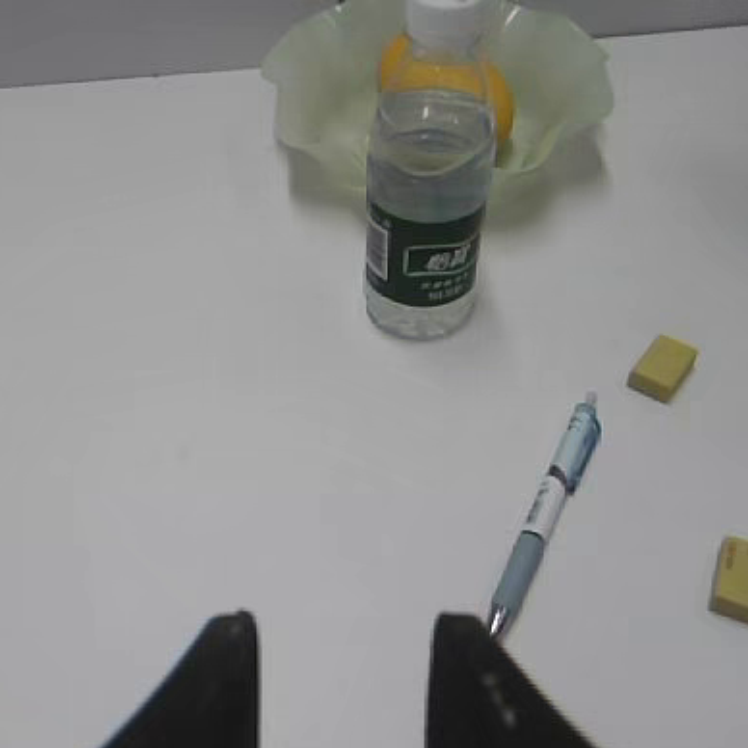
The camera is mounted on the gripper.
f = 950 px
How far must the arm move sideways so the gripper is aligned with the bottle @ (432, 133)?
right: 2 inches
What's the spacing between the jaw tips and the pen @ (579, 442)?
approximately 14 inches
How far away along the pointing direction is the eraser @ (669, 357) from the gripper fingertips?
approximately 14 inches
How far left or right of the fingertips is the eraser @ (669, 357)?
right: 7 inches
Along the approach direction, how far is the bottle @ (432, 133) past the fingertips?
approximately 13 inches
